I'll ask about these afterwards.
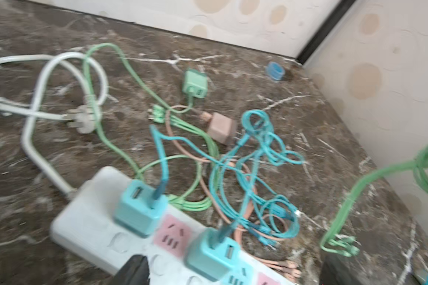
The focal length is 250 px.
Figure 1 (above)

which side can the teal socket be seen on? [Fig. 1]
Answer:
left
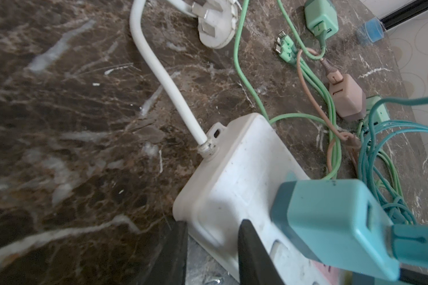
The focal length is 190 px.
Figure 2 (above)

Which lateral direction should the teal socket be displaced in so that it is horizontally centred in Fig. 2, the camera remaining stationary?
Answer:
left
